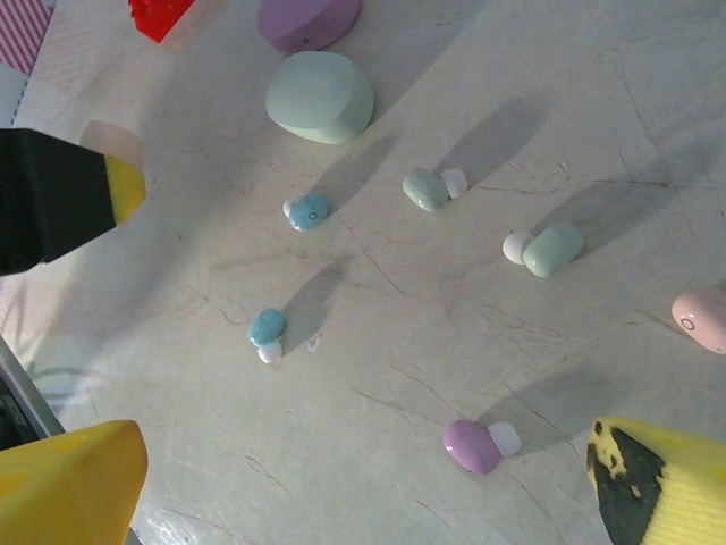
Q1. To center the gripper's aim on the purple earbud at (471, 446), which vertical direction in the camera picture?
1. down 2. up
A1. 1

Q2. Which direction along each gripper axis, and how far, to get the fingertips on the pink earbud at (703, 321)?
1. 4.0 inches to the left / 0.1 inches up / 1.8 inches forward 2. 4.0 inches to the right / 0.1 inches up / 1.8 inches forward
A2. 2

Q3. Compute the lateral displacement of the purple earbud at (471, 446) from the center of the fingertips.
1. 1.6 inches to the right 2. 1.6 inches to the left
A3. 1

